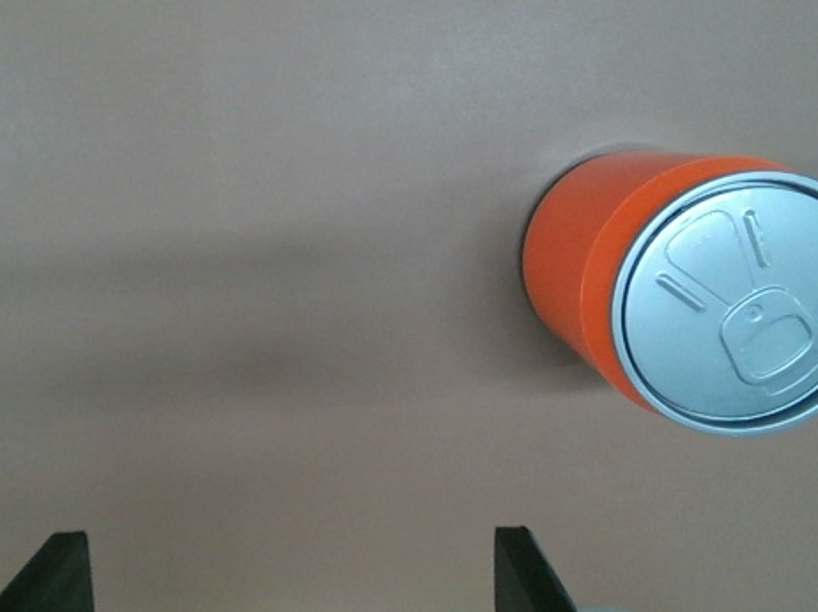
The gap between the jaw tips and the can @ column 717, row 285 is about 13.7 inches.
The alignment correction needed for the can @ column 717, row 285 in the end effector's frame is 9.5 inches to the right and 1.3 inches up.
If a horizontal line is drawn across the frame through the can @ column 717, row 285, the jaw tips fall below it.
